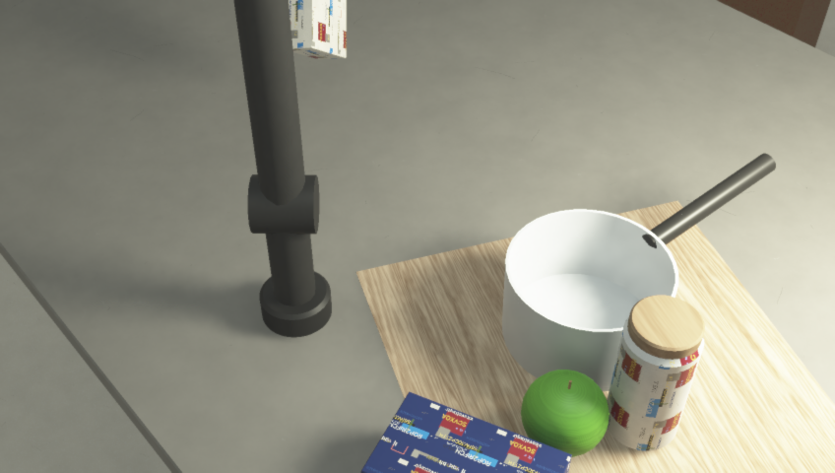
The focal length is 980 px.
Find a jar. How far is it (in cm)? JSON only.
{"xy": [654, 371], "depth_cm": 84.4}
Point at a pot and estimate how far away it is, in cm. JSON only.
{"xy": [595, 279], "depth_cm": 108.6}
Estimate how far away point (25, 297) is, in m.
2.334
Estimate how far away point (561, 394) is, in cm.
88.4
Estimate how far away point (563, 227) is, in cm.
104.4
